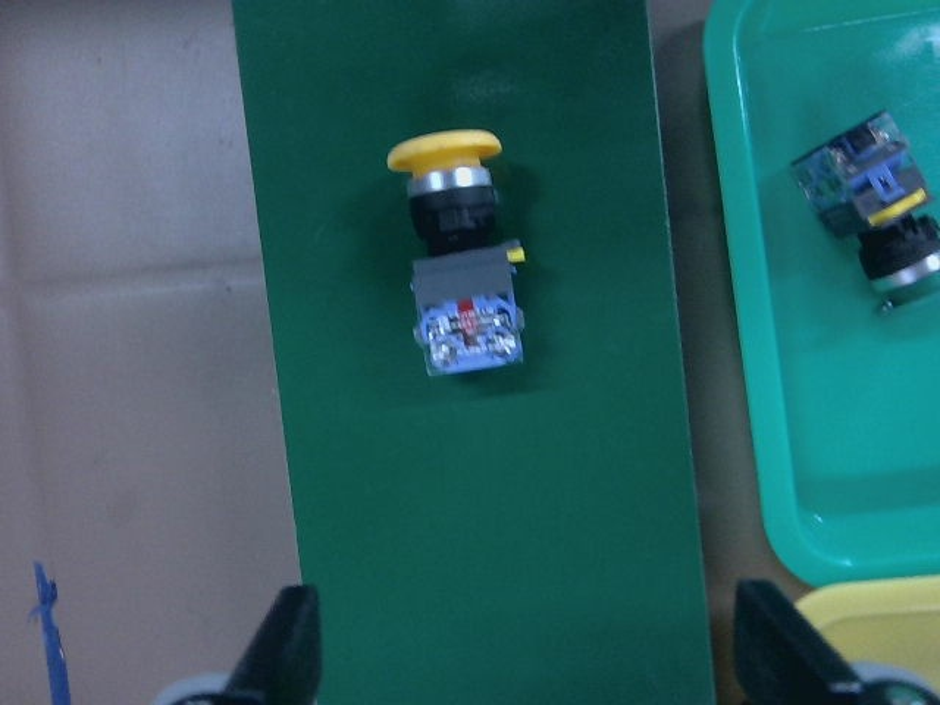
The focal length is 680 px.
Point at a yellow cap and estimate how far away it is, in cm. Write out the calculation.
Position in the image: (456, 147)
Edge pixels: (389, 162), (498, 140)
Span in the image = √((498 − 389)² + (162 − 140)²) = 111 px
Physical span ≈ 3.7 cm
Distance = focal length × physical span / span in the image = 680 × 3.7 / 111 = 22.7 cm
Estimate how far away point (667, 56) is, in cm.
30.5
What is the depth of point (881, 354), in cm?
30.2
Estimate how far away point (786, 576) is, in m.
0.311
